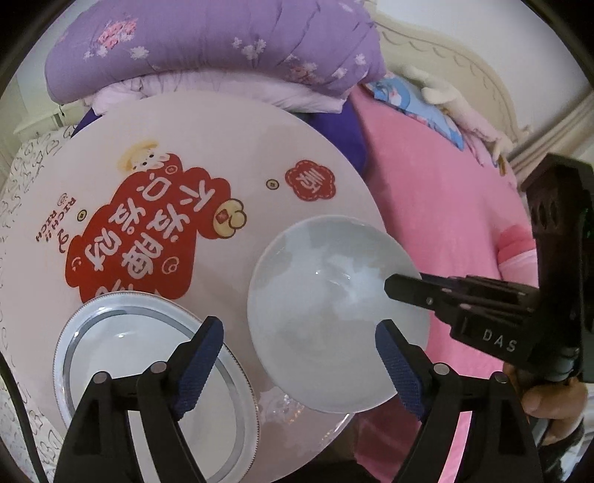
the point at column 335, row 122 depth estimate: 73.2cm
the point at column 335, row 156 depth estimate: 41.3cm
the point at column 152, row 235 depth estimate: 27.2cm
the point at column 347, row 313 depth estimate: 20.6cm
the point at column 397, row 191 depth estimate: 68.3cm
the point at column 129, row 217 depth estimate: 26.9cm
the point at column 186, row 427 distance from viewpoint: 18.0cm
